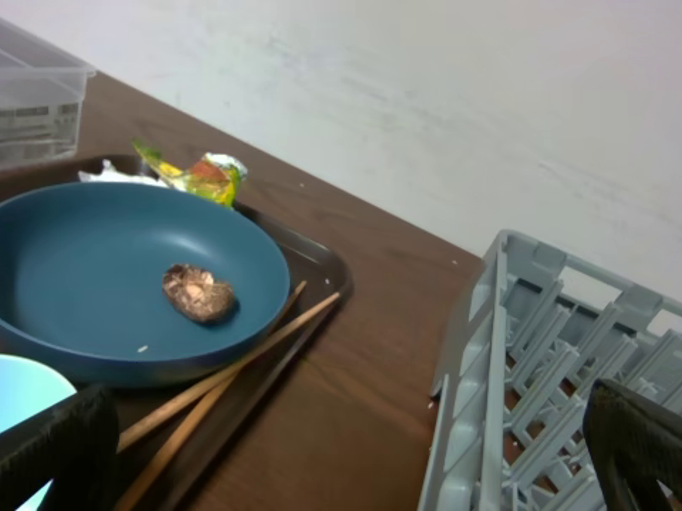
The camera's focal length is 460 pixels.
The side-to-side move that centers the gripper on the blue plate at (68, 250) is 8.4 inches left.
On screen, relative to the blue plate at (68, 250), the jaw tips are lower.
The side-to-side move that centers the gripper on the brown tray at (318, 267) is 1.4 inches left.
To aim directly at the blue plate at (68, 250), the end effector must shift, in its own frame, down.
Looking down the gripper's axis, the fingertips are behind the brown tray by 13.6 inches.
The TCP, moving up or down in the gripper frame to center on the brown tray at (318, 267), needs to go 5.3 inches down.
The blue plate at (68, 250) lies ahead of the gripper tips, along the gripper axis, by 9.5 inches.
